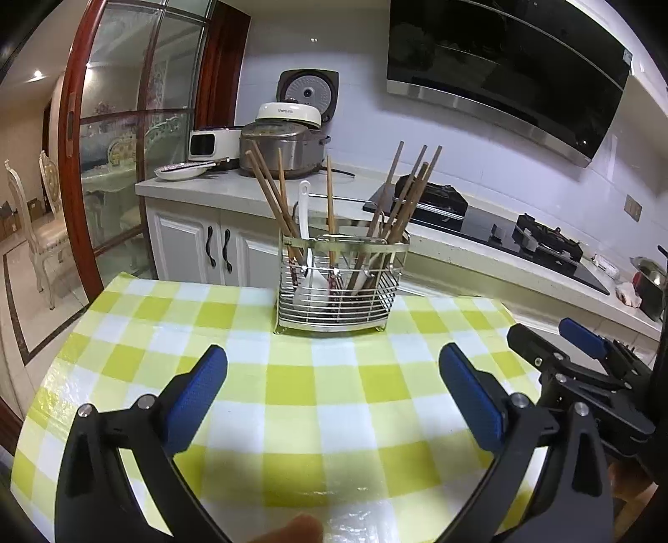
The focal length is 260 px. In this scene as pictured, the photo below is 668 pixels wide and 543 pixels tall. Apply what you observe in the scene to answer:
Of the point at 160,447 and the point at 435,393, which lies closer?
the point at 160,447

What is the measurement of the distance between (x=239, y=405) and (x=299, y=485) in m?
0.107

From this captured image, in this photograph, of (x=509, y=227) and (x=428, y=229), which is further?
(x=509, y=227)

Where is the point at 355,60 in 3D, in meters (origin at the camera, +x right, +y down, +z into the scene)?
(0.091, -0.882, 0.787)

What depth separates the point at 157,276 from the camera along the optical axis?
970 millimetres

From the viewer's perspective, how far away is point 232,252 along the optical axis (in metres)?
0.677

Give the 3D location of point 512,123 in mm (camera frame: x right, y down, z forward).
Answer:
(667, -563, 661)

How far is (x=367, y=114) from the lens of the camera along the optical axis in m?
0.895

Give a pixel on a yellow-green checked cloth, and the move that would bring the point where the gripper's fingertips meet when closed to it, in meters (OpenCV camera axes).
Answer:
[292,384], offset (-0.046, 0.091, 0.144)

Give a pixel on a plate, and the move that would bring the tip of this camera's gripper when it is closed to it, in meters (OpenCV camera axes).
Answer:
[180, 171], offset (-0.487, -0.362, 0.537)

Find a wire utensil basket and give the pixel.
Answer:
[338,288]

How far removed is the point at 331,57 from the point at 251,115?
0.467 metres

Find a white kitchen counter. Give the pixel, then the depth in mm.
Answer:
(234,184), 673 mm

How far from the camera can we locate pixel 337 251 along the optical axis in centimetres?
27.3

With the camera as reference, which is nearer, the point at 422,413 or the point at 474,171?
the point at 422,413

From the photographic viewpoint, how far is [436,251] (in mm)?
480

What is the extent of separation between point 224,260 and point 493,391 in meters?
0.739

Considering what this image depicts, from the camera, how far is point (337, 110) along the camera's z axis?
91.9cm

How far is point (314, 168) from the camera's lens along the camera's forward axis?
860 mm

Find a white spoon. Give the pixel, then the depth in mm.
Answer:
(304,212), 322 mm

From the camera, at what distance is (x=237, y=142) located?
2.634ft

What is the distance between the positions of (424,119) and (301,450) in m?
1.077
